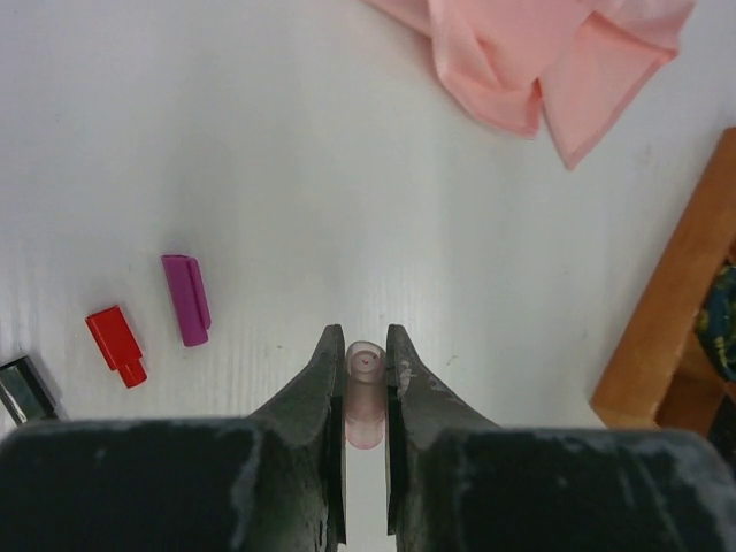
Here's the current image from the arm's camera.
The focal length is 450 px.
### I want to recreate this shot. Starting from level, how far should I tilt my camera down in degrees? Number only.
60

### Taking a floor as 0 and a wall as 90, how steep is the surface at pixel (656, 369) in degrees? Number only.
90

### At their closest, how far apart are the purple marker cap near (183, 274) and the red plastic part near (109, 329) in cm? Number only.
1.7

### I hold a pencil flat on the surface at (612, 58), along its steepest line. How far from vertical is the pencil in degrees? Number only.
81

